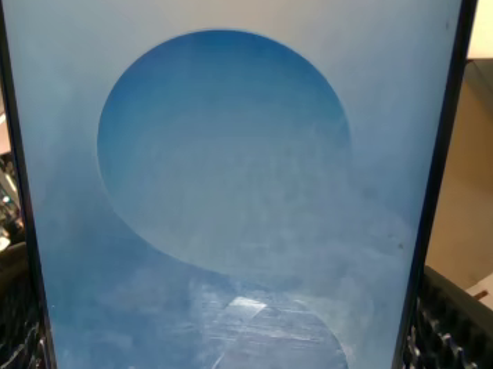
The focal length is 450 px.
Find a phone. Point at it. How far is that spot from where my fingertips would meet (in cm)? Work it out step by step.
Where the fingertips would meet: pixel (223, 288), depth ≈ 9.5 cm
Phone: pixel (225, 156), depth ≈ 7.4 cm
Ahead = object depth - fingertip depth = 7.4 - 9.5 = -2.1 cm
Right of the fingertips ≈ 0.0 cm
Down from the fingertips ≈ -2.9 cm
Total distance = √(ahead² + right² + down²) = √((-2.1)² + 0.0² + (-2.9)²) = 3.6 cm
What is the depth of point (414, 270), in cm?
8.2
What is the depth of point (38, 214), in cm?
7.8
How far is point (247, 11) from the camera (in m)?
0.066
